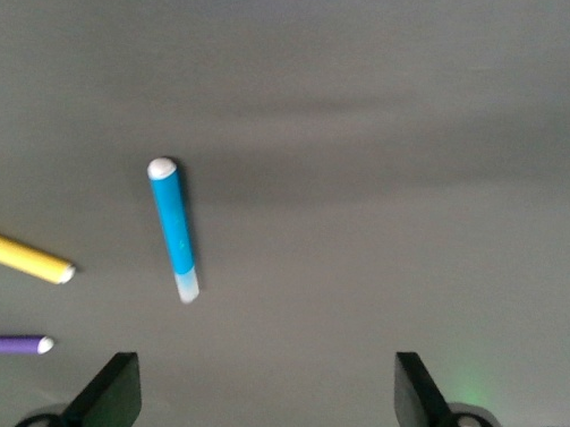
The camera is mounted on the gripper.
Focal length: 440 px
Check whether the distance from the camera to the blue marker at [175, 229] is below 0.13 metres. Yes or no?
no

checking depth order, the spot at [444, 30] or the spot at [536, 279] nearer the camera?
the spot at [444, 30]

Depth to the spot at [201, 279], please.
0.330 metres

Which one is closer to the lens, the spot at [390, 137] or the spot at [487, 14], in this image?
the spot at [487, 14]

